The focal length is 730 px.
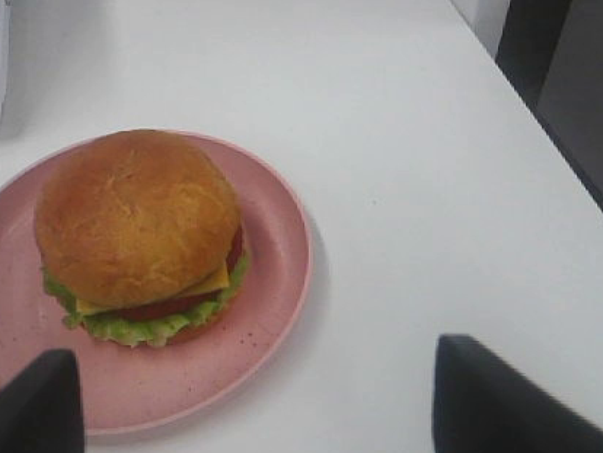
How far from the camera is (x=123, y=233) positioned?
330 mm

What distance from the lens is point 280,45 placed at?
57.8 cm

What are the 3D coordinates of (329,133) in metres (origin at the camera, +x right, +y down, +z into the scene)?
(0.020, -0.066, 0.515)

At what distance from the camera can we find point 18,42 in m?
0.576

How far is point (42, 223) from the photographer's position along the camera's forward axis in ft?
1.140

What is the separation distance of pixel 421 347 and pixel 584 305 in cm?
9.7

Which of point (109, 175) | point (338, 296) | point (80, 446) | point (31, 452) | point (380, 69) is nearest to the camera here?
point (31, 452)

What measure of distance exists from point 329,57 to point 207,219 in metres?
0.268

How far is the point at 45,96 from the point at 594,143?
1070 millimetres

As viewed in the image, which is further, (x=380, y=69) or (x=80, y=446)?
(x=380, y=69)

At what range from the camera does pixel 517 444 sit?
0.092 meters

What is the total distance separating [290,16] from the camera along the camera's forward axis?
1.982 ft

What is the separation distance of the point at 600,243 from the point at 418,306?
4.74 inches

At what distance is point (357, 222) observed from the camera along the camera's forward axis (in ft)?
1.521

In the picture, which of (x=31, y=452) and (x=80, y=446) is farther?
(x=80, y=446)

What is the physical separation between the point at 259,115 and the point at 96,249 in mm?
224

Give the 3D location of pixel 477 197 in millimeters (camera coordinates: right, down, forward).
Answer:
(112, -19, 477)

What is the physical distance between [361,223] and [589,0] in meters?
0.997

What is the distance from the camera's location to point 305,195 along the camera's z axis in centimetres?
47.7

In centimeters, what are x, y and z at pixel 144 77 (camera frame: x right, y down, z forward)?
(-12.0, -11.4, 55.0)

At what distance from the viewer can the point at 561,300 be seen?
427 mm

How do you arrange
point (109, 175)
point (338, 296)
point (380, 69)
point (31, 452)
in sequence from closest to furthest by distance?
point (31, 452), point (109, 175), point (338, 296), point (380, 69)

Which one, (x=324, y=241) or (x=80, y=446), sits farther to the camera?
(x=324, y=241)
